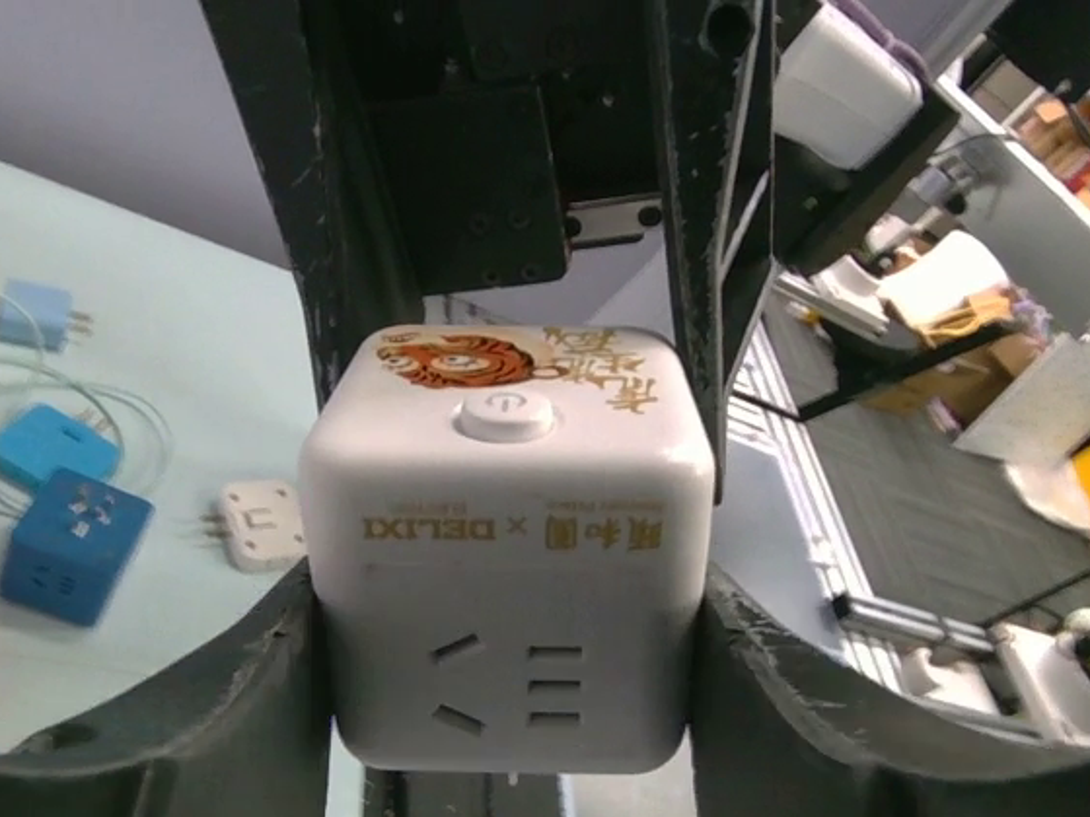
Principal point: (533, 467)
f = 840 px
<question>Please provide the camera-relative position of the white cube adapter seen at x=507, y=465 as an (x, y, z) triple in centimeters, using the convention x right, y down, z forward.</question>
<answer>(-0.3, 0.0, 10.8)</answer>
